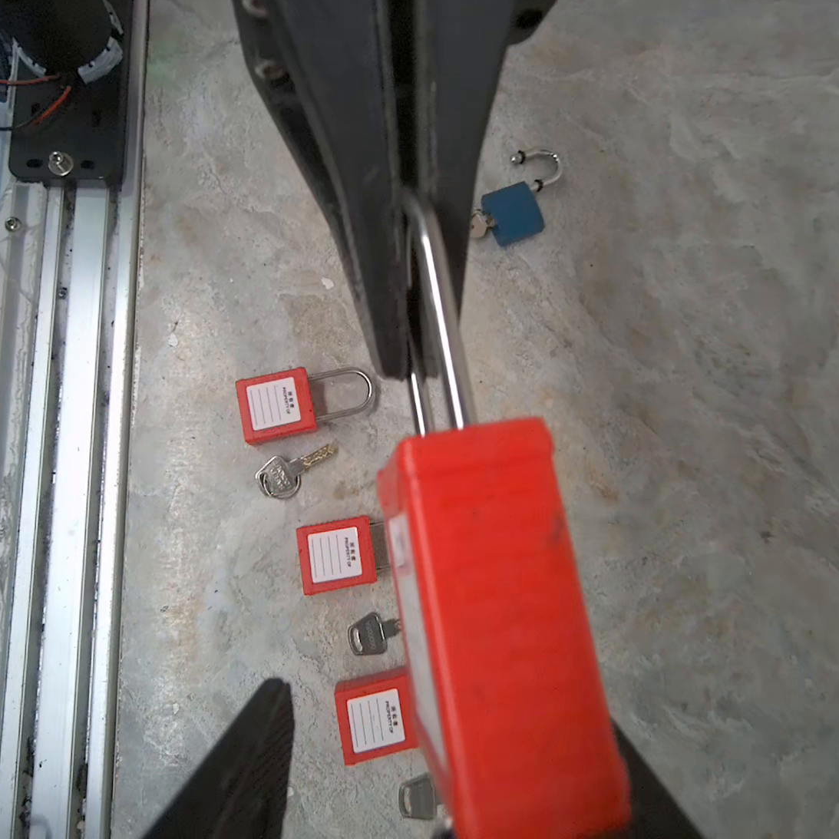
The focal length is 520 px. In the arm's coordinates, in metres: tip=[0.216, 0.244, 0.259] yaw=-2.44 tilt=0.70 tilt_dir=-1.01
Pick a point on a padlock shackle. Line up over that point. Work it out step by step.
Padlock shackle: at (440, 318)
Going straight down, the gripper lands at: (403, 711)
Offset right in the image ≈ 0.002 m
Offset up in the image ≈ 0.058 m
Image right, in the arm's axes = (cos(yaw), sin(yaw)) = (cos(-2.44), sin(-2.44)) = (-0.764, -0.645)
Image up, in the arm's axes = (-sin(yaw), cos(yaw)) = (0.645, -0.764)
Move = offset right × image right + offset up × image up = 0.002 × (-0.764, -0.645) + 0.058 × (0.645, -0.764) = (0.036, -0.046) m
Goal = tip + move = (0.216, 0.244) + (0.036, -0.046) = (0.252, 0.198) m
Length of the move = √(0.036² + (-0.046)²) = 0.058 m
Lined up before the move (within 0.02 m)? 0.058 ≥ 0.02, so no
